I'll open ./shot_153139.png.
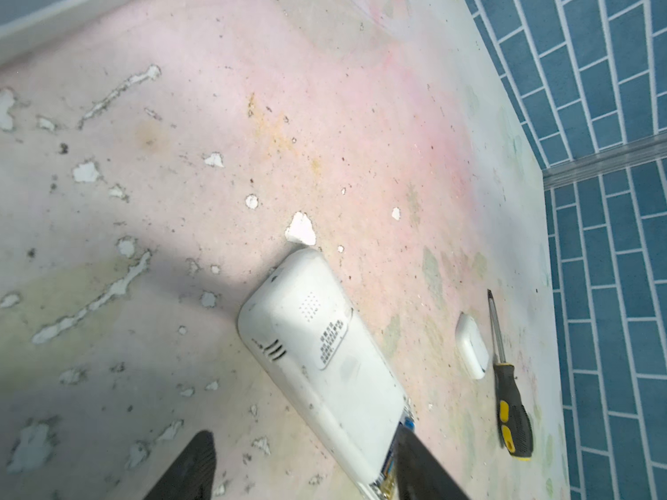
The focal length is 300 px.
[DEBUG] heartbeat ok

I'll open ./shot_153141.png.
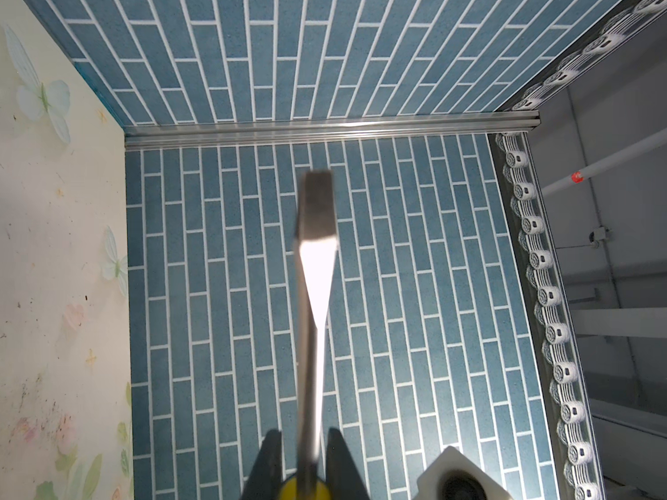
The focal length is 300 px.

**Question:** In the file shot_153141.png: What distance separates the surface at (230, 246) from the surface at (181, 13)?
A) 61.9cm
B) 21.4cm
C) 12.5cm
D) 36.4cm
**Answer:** D) 36.4cm

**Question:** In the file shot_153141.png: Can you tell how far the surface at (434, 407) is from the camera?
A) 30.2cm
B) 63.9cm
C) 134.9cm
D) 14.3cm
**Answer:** B) 63.9cm

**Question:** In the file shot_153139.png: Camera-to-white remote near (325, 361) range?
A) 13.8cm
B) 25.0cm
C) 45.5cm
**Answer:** A) 13.8cm

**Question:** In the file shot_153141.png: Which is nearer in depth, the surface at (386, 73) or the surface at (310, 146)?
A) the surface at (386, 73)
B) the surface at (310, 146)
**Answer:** A) the surface at (386, 73)

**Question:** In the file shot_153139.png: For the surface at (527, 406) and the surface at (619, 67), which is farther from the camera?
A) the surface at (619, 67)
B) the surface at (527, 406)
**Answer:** A) the surface at (619, 67)

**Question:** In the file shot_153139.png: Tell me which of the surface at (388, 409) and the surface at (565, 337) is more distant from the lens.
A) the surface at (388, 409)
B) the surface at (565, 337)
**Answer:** B) the surface at (565, 337)

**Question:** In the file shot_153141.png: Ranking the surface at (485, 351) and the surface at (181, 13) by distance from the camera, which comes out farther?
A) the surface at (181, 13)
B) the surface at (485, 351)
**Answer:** B) the surface at (485, 351)

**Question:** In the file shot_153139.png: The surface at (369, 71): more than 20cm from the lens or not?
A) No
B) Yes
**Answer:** B) Yes

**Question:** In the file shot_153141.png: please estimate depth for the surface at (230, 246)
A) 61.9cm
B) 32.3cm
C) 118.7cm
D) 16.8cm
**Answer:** A) 61.9cm

